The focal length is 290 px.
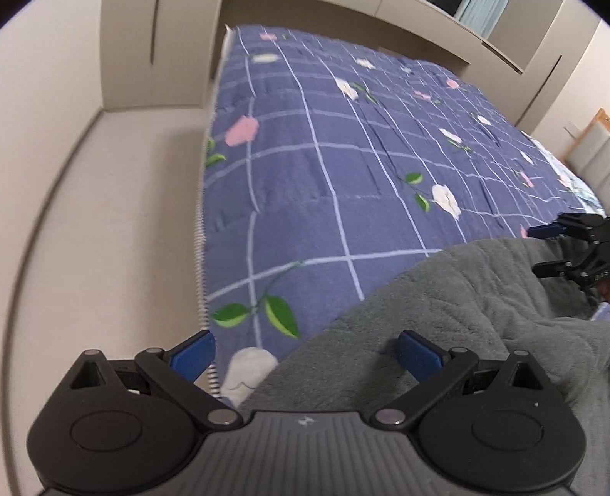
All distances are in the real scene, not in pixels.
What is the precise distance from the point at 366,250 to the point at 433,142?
0.932 feet

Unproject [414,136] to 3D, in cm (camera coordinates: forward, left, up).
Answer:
(36.4, -15.6, 16.1)

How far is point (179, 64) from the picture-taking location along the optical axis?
1014mm

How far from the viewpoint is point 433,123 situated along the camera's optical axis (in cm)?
44.7

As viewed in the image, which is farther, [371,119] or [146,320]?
[146,320]

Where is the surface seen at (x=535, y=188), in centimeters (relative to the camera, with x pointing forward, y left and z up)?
(48.1, -52.4, 14.6)

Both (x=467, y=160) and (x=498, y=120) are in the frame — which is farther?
(x=498, y=120)

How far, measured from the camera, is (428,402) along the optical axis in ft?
0.203

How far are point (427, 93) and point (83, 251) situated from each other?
1056 mm

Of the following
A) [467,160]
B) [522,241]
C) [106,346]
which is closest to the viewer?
[522,241]

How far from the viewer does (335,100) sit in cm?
35.8

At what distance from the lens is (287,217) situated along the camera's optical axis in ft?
0.702

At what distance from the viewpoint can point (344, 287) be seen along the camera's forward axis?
6.99 inches

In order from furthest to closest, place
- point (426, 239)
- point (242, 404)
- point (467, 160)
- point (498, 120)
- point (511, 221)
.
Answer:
point (498, 120)
point (467, 160)
point (511, 221)
point (426, 239)
point (242, 404)

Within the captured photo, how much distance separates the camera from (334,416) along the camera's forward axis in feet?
0.191

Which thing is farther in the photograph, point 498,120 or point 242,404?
point 498,120

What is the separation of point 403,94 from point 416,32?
1031 mm

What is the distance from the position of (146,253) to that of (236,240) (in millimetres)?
674

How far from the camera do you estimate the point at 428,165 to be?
32.0cm

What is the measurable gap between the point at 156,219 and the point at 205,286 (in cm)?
74.3

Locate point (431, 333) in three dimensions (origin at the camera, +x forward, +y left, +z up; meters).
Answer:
(0.142, -0.070, -0.047)

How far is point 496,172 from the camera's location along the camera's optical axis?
16.37 inches

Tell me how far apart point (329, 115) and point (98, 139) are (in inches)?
46.64
